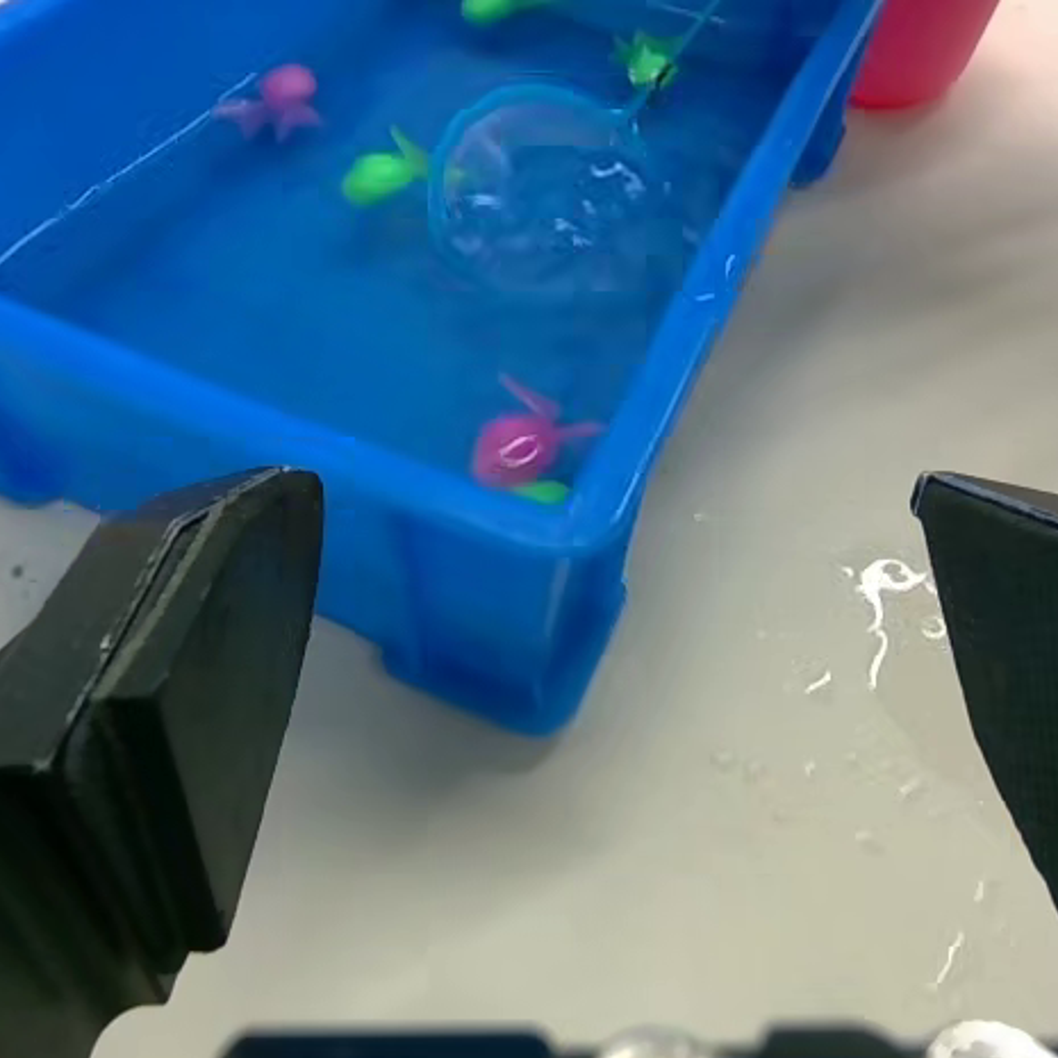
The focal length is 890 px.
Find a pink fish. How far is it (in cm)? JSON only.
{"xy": [287, 89], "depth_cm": 27.9}
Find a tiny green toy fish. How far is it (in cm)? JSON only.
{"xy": [378, 176], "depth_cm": 26.2}
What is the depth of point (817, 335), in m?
0.29
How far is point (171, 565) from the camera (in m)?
0.07
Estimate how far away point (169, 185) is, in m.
0.27
